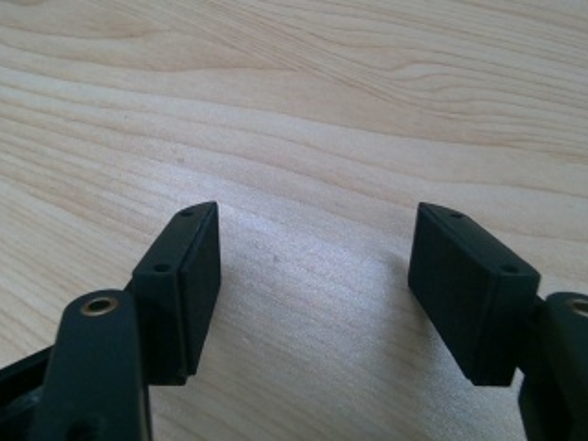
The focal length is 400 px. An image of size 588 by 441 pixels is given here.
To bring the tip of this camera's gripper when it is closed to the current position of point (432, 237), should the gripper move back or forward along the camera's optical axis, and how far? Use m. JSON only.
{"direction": "back", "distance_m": 0.025}

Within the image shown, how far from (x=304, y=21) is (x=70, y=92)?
0.315ft

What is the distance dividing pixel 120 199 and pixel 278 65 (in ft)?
0.255

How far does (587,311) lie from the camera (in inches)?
2.64

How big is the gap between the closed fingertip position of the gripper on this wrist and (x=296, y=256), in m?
0.008

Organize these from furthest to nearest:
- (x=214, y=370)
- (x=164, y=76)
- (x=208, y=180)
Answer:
(x=164, y=76), (x=208, y=180), (x=214, y=370)

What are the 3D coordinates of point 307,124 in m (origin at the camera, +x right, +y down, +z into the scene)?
(0.005, -0.034, 0.141)

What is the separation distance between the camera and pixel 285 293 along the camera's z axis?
0.367 feet

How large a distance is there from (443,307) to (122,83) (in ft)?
0.438

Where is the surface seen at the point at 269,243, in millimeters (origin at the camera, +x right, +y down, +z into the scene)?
(-7, 7, 119)

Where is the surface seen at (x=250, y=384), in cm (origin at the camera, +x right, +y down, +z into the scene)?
(-1.1, 4.2, 10.1)

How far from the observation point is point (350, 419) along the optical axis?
98 mm

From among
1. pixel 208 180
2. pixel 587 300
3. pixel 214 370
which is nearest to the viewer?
pixel 587 300

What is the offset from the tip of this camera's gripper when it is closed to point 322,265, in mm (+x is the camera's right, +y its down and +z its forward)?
(2, 7, 4)

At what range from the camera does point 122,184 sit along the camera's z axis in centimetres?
12.6

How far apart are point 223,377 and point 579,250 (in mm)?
111

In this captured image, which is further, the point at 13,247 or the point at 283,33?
the point at 283,33

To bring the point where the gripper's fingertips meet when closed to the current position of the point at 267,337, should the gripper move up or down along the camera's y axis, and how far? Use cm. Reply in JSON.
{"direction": "down", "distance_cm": 2.5}

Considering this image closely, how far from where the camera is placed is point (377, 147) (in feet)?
0.450

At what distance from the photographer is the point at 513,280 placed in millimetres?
68

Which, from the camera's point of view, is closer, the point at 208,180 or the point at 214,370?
the point at 214,370

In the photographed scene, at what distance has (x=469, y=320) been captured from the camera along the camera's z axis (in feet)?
0.246

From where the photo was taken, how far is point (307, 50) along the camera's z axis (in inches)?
6.21

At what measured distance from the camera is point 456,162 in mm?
136

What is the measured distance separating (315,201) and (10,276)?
92mm

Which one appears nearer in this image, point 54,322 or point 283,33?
point 54,322

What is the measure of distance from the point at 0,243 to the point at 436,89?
0.511 ft
